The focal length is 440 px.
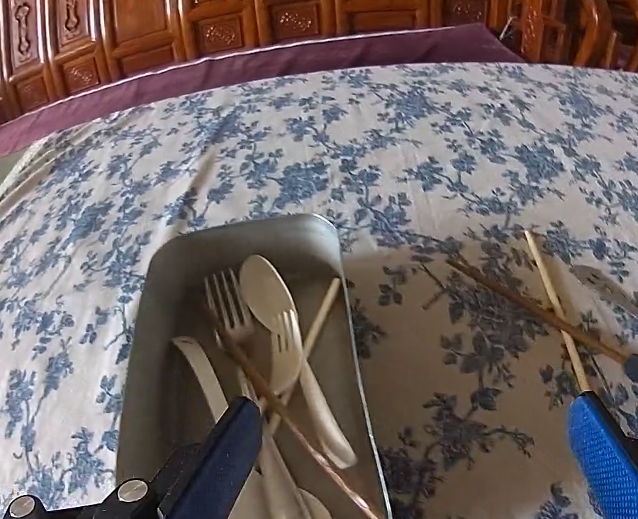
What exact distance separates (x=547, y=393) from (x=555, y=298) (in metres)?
0.07

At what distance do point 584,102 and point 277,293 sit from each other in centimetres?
48.1

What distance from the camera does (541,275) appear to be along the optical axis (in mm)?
279

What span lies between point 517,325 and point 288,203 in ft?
0.70

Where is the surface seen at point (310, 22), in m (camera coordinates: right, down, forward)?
(-0.055, -0.662, 1.101)

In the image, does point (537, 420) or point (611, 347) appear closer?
point (537, 420)

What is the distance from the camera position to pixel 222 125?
0.51m

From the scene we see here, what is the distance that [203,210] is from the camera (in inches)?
15.23

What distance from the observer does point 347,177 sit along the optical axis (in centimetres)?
39.2

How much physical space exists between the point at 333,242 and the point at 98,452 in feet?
0.67

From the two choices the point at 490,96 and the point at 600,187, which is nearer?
the point at 600,187

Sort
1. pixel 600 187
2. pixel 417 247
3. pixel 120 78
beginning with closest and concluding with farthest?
1. pixel 417 247
2. pixel 600 187
3. pixel 120 78

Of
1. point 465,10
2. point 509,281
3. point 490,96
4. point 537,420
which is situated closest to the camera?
point 537,420

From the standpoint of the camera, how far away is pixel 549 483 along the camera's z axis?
179mm

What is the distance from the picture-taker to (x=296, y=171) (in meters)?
0.41

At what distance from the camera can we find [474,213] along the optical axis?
1.098 feet

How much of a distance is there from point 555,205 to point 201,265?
287 millimetres

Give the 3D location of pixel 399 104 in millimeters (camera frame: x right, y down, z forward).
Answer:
(89, -185, 490)

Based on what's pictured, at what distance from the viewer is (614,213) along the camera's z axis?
0.32m

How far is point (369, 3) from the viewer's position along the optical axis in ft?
3.50

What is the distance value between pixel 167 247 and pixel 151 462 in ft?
0.44

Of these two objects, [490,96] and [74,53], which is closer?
[490,96]

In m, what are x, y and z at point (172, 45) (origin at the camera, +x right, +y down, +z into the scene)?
(-0.459, -0.618, 1.129)
